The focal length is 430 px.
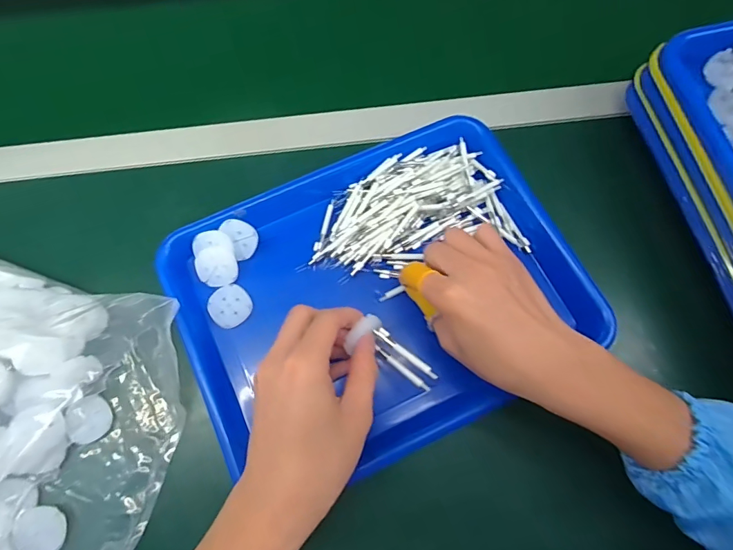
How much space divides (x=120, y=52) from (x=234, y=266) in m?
0.57

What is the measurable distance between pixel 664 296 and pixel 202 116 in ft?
2.56

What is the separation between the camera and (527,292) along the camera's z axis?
0.32 m

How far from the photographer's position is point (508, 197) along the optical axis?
0.41 metres

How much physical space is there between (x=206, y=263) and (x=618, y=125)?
0.42m

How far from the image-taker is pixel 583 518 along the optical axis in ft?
1.12

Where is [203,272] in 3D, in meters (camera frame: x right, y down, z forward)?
(-0.143, -0.002, 0.360)

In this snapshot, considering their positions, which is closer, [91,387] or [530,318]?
[530,318]

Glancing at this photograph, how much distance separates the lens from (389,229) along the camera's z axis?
0.38 meters

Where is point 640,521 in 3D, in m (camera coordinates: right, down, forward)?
(0.200, 0.181, 0.334)

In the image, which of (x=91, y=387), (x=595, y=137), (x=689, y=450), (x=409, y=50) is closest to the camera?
(x=689, y=450)

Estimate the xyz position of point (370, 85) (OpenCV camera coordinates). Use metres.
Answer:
(0.006, -0.485, 1.095)

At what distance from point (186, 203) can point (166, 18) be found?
0.47 meters

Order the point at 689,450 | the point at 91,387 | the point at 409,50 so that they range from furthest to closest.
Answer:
the point at 409,50 → the point at 91,387 → the point at 689,450

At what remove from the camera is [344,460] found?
269mm

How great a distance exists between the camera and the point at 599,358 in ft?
1.01

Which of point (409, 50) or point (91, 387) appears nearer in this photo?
point (91, 387)

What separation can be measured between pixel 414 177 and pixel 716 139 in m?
0.24

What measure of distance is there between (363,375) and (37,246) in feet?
1.11

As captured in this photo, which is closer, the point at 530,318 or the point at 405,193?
the point at 530,318

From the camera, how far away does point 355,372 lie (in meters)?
0.29

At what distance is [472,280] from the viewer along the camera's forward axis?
300 mm

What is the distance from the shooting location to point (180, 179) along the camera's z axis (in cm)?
44.2
